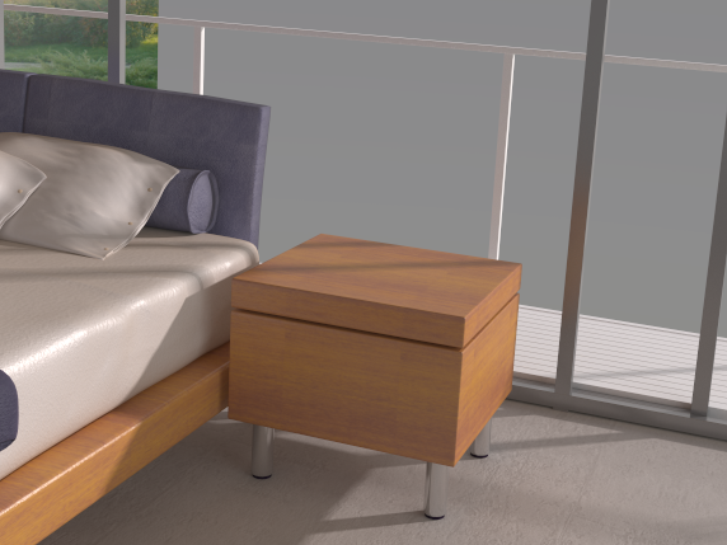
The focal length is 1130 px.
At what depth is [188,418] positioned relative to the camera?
2.88m

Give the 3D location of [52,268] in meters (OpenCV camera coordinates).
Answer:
(-0.79, -0.01, 2.89)

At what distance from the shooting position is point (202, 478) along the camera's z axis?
3.07m

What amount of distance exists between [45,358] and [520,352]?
77.2 inches

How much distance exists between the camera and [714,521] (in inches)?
117

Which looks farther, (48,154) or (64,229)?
(48,154)

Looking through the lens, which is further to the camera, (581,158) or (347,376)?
(581,158)

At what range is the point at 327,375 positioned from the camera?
2870 mm

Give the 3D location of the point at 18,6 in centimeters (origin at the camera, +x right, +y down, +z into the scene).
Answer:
(-153, -118, 496)

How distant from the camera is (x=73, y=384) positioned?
249cm

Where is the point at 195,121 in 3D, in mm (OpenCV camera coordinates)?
(-509, -458, 3401)

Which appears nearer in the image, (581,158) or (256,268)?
(256,268)

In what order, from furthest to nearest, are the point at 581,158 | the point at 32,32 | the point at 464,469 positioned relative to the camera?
the point at 32,32 > the point at 581,158 > the point at 464,469

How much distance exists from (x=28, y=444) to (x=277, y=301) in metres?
0.74

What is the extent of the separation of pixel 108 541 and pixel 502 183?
7.19ft

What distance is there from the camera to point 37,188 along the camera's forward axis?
3.20 m

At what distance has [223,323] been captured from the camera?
3.10 metres

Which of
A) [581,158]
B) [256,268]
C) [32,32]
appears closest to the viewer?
[256,268]

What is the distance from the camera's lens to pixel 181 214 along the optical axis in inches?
128

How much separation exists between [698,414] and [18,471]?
2.08m

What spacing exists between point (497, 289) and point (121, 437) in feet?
3.36

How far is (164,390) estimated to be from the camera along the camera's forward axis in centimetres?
284

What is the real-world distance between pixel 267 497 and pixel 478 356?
0.67 metres
